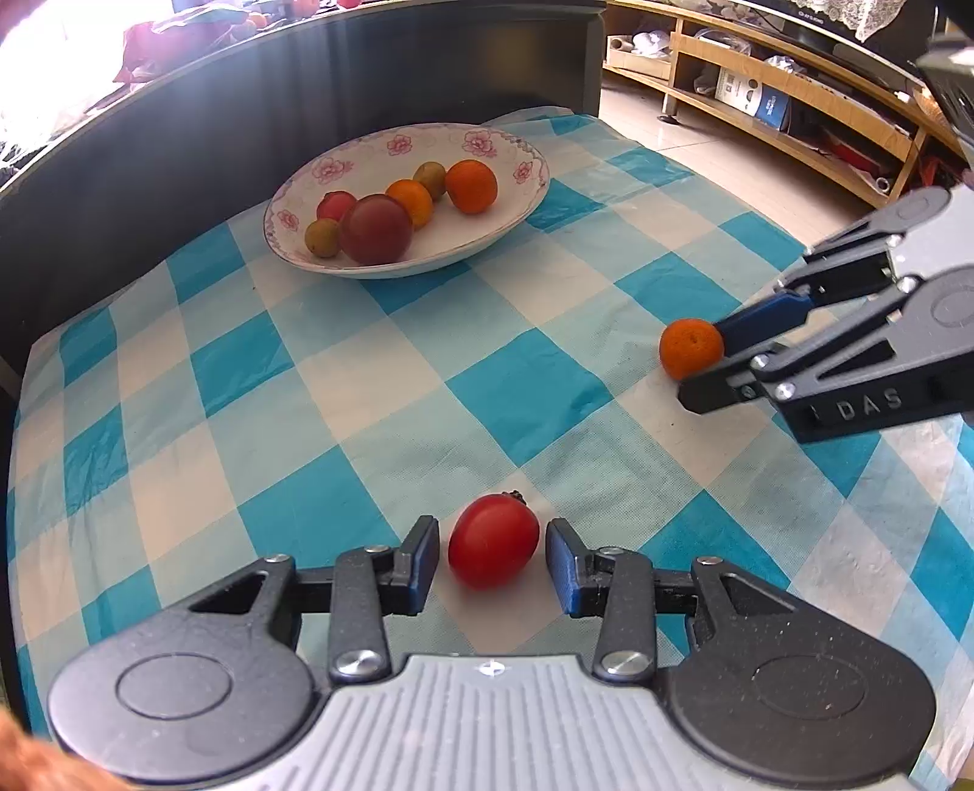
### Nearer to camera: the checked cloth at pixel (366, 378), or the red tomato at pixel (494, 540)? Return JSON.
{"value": "red tomato"}

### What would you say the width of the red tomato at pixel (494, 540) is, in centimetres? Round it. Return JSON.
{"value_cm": 3}

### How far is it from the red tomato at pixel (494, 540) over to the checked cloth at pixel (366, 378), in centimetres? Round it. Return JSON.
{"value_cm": 11}

